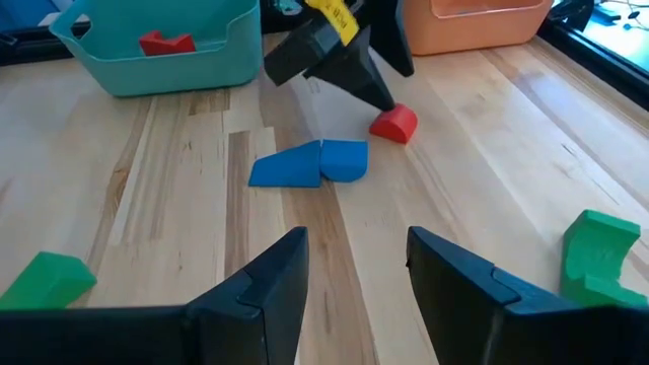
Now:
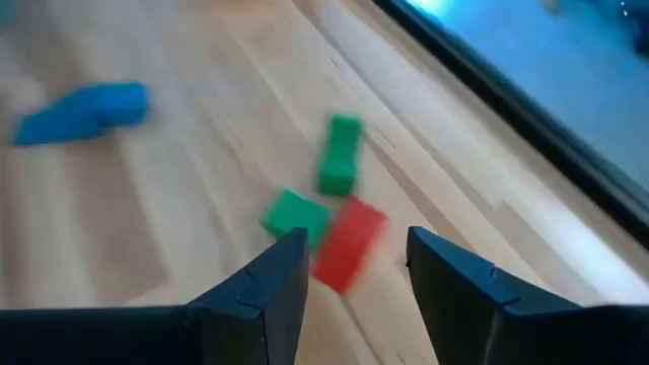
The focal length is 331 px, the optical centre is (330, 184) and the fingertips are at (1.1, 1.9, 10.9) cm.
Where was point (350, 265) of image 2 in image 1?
out of view
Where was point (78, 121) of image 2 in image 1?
[302, 171]
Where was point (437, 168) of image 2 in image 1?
out of view
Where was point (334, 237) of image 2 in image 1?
out of view
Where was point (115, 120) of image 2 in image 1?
[336, 175]
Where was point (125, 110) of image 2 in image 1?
[348, 166]
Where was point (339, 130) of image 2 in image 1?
[594, 232]
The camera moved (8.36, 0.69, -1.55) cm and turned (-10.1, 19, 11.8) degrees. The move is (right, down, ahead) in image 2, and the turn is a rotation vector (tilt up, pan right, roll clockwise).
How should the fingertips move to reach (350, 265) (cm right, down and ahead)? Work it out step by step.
Same point in image 1: out of view, so can't triangulate
Depth ≈ 21.8 cm
Right of the camera = (x − centre x) × depth ÷ focal length = (350 − 330) × 21.8 ÷ 331 = 1.3 cm
Down from the camera = (y − centre y) × depth ÷ focal length = (265 − 184) × 21.8 ÷ 331 = 5.3 cm
From the fingertips = (right, down, depth) − fingertips = (1.3, 5.3, 21.8) − (1.1, 1.9, 10.9) = (0.2, 3.4, 10.9) cm
Would closing now pinch that exact spot? no
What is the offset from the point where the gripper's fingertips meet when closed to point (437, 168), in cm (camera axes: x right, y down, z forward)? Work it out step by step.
Same point in image 1: out of view, so can't triangulate
Depth ≈ 28.1 cm
Right of the camera = (x − centre x) × depth ÷ focal length = (437 − 330) × 28.1 ÷ 331 = 9.1 cm
Down from the camera = (y − centre y) × depth ÷ focal length = (168 − 184) × 28.1 ÷ 331 = -1.4 cm
From the fingertips = (right, down, depth) − fingertips = (9.1, -1.4, 28.1) − (1.1, 1.9, 10.9) = (8.0, -3.3, 17.2) cm
Would closing now pinch that exact spot? no
